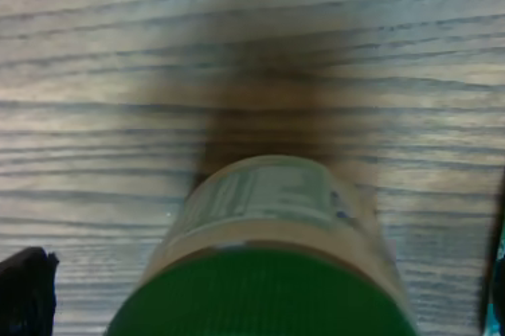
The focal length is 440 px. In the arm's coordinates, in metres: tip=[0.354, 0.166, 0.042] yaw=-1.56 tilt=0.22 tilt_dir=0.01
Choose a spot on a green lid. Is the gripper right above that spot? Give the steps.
Green lid: pixel (270, 278)
Going straight down, the gripper lands at: (285, 189)
Offset right in the image: about -0.002 m
Offset up in the image: about 0.014 m (as if seen from straight overhead; perspective puts the point's pixel below the landing spot)
Image right, in the arm's axes = (cos(yaw), sin(yaw)) = (cos(-1.56), sin(-1.56)) = (0.011, -1.000)
Image up, in the arm's axes = (-sin(yaw), cos(yaw)) = (1.000, 0.011)
Move = offset right * image right + offset up * image up = -0.002 * (0.011, -1.000) + 0.014 * (1.000, 0.011) = (0.014, 0.002) m
Target = tip + move = (0.354, 0.166) + (0.014, 0.002) = (0.368, 0.168) m
Distance to move = sqrt(0.014^2 + 0.002^2) = 0.014 m
Lined up (within 0.02 m)? 0.014 < 0.02, so yes
